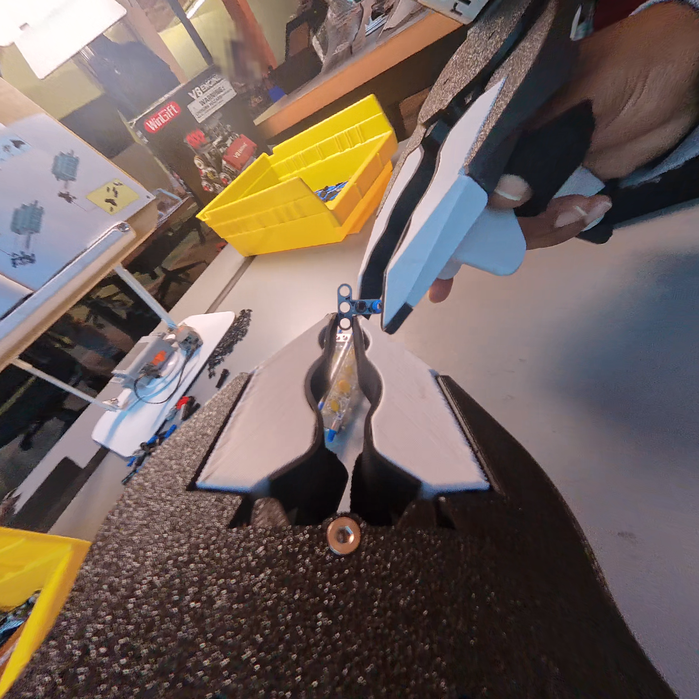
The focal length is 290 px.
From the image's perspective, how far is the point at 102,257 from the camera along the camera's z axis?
32.2 cm

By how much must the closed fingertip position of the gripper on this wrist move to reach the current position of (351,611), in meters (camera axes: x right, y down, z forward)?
(0.000, 0.053, -0.109)

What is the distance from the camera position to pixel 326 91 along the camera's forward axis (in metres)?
0.536

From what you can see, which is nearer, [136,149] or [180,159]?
[180,159]

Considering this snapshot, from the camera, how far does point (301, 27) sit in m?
2.300

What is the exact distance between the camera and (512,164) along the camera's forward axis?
11.7cm

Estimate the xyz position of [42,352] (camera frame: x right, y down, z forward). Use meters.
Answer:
(-1.804, 0.018, 1.725)

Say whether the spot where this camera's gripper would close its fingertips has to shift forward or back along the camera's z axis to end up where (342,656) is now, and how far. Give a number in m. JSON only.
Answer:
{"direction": "back", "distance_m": 0.113}

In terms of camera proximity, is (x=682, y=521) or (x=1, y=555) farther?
(x=1, y=555)

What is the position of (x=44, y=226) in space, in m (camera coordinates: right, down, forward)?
(-0.309, -0.124, 0.297)

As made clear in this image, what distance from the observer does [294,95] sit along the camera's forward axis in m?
0.688

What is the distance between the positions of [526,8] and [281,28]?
5182 mm

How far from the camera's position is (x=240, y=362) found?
35.6cm

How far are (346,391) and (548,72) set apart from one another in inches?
7.48

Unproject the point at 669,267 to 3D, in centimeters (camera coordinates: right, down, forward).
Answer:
(20.3, -5.2, 18.6)

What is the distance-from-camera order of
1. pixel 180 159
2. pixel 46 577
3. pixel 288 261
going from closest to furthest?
pixel 46 577
pixel 288 261
pixel 180 159

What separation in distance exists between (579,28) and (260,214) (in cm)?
40.2

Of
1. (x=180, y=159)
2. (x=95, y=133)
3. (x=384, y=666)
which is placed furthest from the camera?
(x=95, y=133)

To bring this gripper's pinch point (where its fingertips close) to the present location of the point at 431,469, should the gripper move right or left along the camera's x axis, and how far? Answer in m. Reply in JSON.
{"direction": "right", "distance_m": 0.019}

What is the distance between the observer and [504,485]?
0.212 feet

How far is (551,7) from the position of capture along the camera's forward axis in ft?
0.331

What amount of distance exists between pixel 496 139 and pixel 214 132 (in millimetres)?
657

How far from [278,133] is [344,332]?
2.003 ft

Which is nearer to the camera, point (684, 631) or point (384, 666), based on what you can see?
point (384, 666)

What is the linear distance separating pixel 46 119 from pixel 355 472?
500 mm

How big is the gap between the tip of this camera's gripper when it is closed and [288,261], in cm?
35.6

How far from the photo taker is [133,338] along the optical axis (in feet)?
6.151
